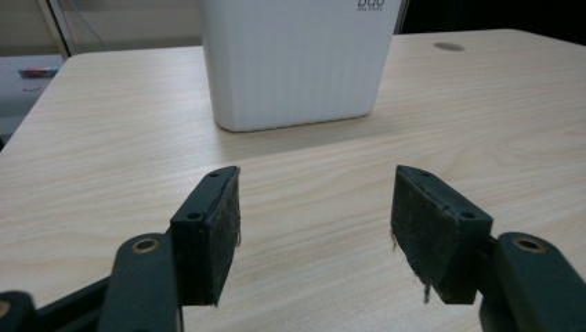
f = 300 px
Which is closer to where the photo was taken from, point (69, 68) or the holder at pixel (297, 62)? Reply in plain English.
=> In this photo, of point (69, 68) and the holder at pixel (297, 62), the one closer to the camera is the holder at pixel (297, 62).
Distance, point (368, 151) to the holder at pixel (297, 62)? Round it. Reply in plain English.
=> A straight line from point (368, 151) to the holder at pixel (297, 62) would be 8 cm long.
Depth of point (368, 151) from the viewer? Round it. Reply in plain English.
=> Along the camera's viewing axis, point (368, 151) is 23 cm out.
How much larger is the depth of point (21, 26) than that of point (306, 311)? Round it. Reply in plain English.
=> The distance from the camera to point (21, 26) exceeds that to point (306, 311) by 105 cm.
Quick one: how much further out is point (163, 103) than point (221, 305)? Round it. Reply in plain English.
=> The depth offset of point (163, 103) relative to point (221, 305) is 15 cm.
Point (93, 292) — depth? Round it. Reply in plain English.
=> Point (93, 292) has a depth from the camera of 6 cm.
